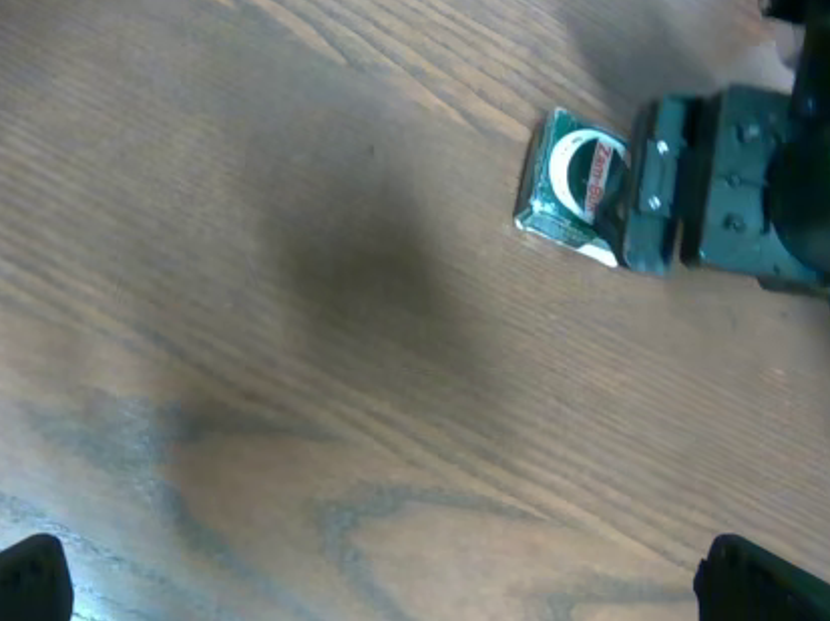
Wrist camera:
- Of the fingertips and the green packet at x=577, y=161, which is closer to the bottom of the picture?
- The fingertips are nearer the bottom of the picture than the green packet at x=577, y=161.
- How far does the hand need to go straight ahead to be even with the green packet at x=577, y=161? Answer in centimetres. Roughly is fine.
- 25 cm forward.
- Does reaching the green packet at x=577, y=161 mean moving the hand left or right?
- Right, as far as I can tell.
